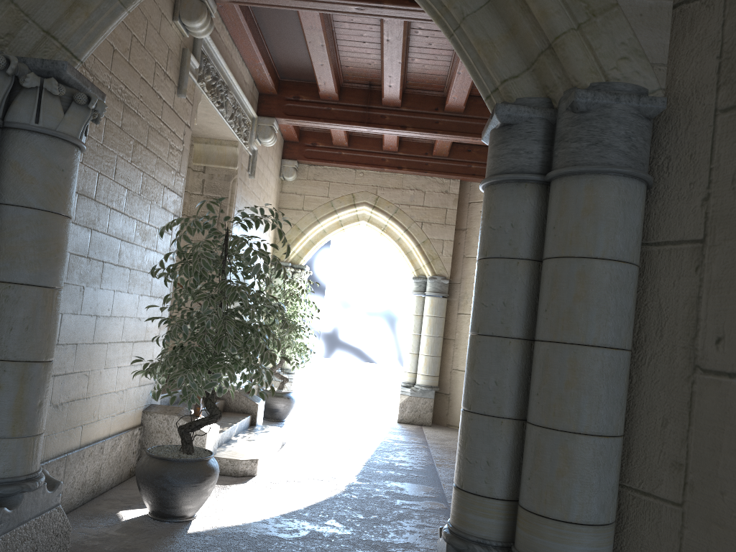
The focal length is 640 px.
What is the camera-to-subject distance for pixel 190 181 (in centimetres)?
553

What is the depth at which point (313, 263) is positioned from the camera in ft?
31.0

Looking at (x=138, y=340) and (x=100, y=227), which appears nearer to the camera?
(x=100, y=227)

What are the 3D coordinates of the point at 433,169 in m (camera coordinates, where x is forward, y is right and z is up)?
(7.46, 0.77, 1.60)

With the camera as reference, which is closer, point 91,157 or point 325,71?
point 91,157

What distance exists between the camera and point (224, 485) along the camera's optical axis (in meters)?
3.88

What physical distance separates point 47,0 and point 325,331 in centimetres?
760

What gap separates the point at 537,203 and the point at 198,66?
3.06 meters

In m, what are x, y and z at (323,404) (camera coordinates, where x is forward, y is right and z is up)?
(8.45, -0.59, -1.31)

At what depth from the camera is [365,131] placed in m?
6.13

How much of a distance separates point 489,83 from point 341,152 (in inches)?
224

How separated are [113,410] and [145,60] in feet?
6.24

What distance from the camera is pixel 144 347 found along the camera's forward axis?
3.85m

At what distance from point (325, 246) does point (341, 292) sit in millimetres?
712

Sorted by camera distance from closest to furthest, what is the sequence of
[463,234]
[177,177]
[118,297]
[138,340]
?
[118,297]
[138,340]
[177,177]
[463,234]

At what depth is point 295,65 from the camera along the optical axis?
567cm

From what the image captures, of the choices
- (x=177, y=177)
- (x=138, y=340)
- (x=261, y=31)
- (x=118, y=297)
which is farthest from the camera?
(x=261, y=31)

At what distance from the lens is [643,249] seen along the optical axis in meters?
1.81

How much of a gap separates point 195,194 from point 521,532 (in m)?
4.58

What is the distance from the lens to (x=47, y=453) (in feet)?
9.30

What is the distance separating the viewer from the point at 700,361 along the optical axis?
1.62 m

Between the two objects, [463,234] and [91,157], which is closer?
[91,157]

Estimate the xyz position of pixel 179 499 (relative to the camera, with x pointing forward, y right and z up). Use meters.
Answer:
(3.04, -0.90, -0.92)
